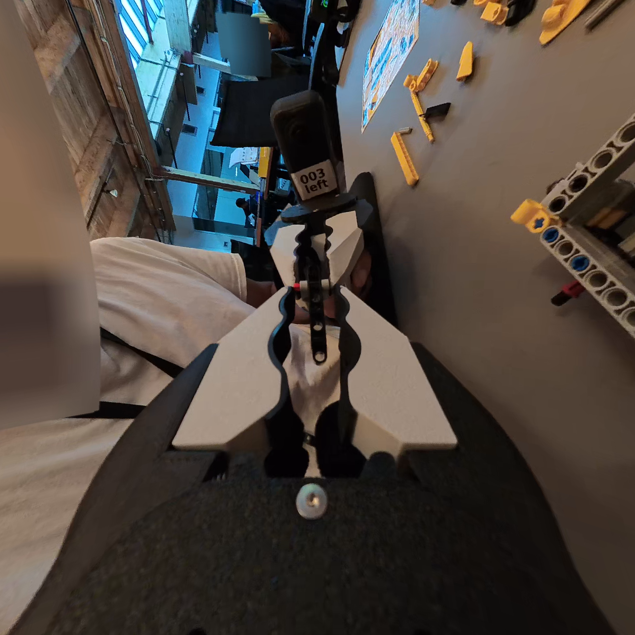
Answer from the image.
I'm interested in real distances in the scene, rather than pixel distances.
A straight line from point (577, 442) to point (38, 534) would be 14 inches long.
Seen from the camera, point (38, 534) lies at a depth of 8 inches.
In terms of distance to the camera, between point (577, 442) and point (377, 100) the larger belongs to point (377, 100).
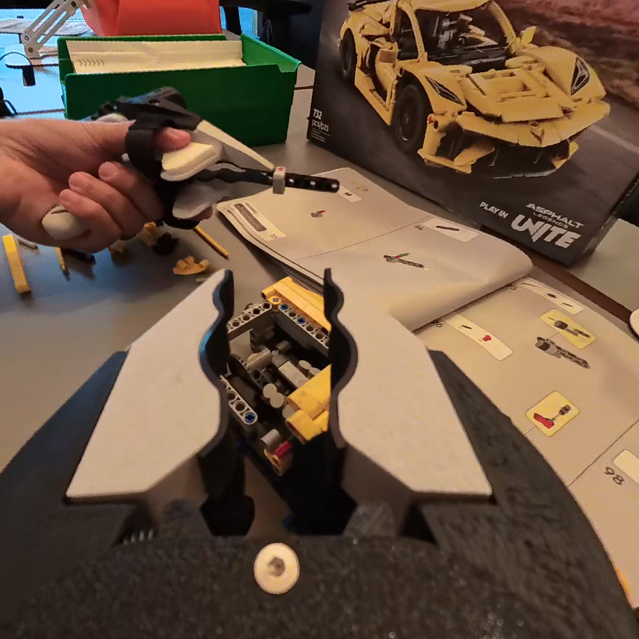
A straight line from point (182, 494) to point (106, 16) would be 42 inches long.
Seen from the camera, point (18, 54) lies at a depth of 30 inches.
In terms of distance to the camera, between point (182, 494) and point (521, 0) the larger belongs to point (521, 0).
